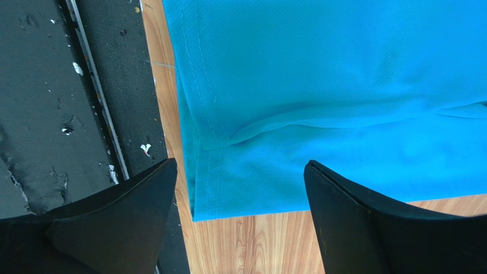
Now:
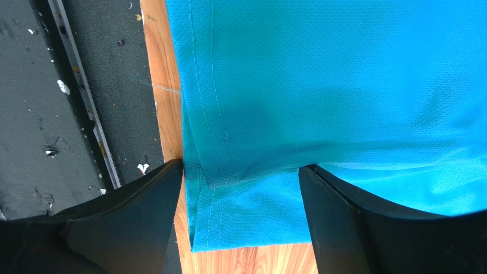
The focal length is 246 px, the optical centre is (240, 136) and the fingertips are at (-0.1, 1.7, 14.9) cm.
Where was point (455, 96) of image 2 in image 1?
[402, 56]
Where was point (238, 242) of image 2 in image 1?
[235, 209]
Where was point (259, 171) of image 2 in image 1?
[246, 132]
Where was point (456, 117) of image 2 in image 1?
[406, 74]
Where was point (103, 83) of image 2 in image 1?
[109, 69]
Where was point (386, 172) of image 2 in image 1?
[357, 129]
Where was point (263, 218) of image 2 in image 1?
[256, 186]
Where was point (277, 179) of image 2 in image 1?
[264, 146]
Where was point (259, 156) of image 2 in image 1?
[244, 119]
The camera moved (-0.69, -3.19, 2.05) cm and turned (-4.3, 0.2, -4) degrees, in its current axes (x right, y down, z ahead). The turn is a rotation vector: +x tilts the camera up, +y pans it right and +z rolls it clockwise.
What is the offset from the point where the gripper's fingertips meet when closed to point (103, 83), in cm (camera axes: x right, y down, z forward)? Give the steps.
Same point in image 1: (109, 69)
Lens distortion: small
Without the rotation = (109, 69) rotated by (4.3, -0.2, 4) degrees = (110, 39)
Parallax in y = 39 - 83 = -44 px
Pixels from centre = 39 - 136 = -97 px
Depth = (focal length · move down - pixels from centre · move ahead) / parallax = (246 · (-3.19) - (-97) · 2.05) / (-44) = (-784.74 - (-198.85)) / (-44) = -585.89 / (-44) = 13.3 cm
Right of the camera = (x - centre x) · depth / focal length = (103 - 240) · 13.3 / 246 = -7.4 cm
Down from the camera = (y - centre y) · depth / focal length = (83 - 136) · 13.3 / 246 = -2.9 cm
Offset = (right, down, depth) - fingertips = (-7.4, -2.9, 13.3) - (-0.1, 1.7, 14.9) = (-7.3, -4.6, -1.6) cm
If I closed now, would that point be between the fingertips? no
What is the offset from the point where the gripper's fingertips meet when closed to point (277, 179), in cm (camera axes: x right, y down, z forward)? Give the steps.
Same point in image 1: (264, 146)
Lens distortion: small
Without the rotation = (264, 146) rotated by (4.3, -0.2, 4) degrees = (263, 129)
Parallax in y = 129 - 179 = -50 px
Pixels from centre = 129 - 136 = -7 px
Depth = (focal length · move down - pixels from centre · move ahead) / parallax = (246 · (-3.19) - (-7) · 2.05) / (-50) = (-784.74 - (-14.35)) / (-50) = -770.39 / (-50) = 15.4 cm
Right of the camera = (x - centre x) · depth / focal length = (277 - 240) · 15.4 / 246 = 2.3 cm
Down from the camera = (y - centre y) · depth / focal length = (179 - 136) · 15.4 / 246 = 2.7 cm
Offset = (right, down, depth) - fingertips = (2.3, 2.7, 15.4) - (-0.1, 1.7, 14.9) = (2.4, 1.0, 0.5) cm
If I closed now, would that point be between the fingertips? maybe
